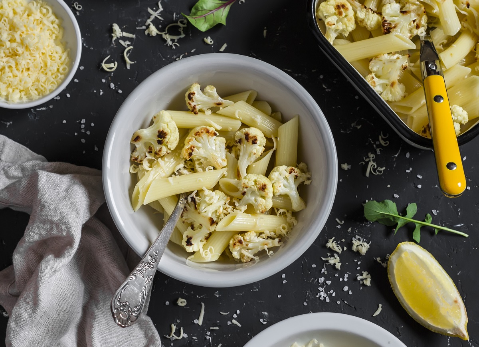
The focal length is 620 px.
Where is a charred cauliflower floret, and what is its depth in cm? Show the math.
Pixel: (155, 138)
Opposite edges: (131, 160), (173, 121)
Span in the image = sqrt((173 - 131)^2 + (160 - 121)^2) = 57 px
True span: about 3.7 cm
Distance from the camera = focal length * true span / span in the image = 620 * 3.7 / 57 = 40.2 cm
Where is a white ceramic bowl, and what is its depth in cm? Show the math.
Pixel: (225, 84)
Opposite edges: (104, 151), (336, 168)
Span in the image = sqrt((336 - 104)^2 + (168 - 151)^2) = 233 px
True span: about 15.0 cm
Distance from the camera = focal length * true span / span in the image = 620 * 15.0 / 233 = 39.9 cm
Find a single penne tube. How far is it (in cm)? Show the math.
Pixel: (182, 184)
Opposite edges: (146, 194), (225, 171)
Span in the image = sqrt((225 - 146)^2 + (194 - 171)^2) = 82 px
True span: about 5.3 cm
Distance from the camera = focal length * true span / span in the image = 620 * 5.3 / 82 = 40.1 cm
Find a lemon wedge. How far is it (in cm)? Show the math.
Pixel: (426, 291)
Opposite edges: (396, 248), (463, 339)
Span in the image = sqrt((463 - 396)^2 + (339 - 248)^2) = 113 px
True span: about 8.0 cm
Distance from the camera = focal length * true span / span in the image = 620 * 8.0 / 113 = 43.9 cm
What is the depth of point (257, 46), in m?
0.454
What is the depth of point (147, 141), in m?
0.405
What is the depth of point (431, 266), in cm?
43.8
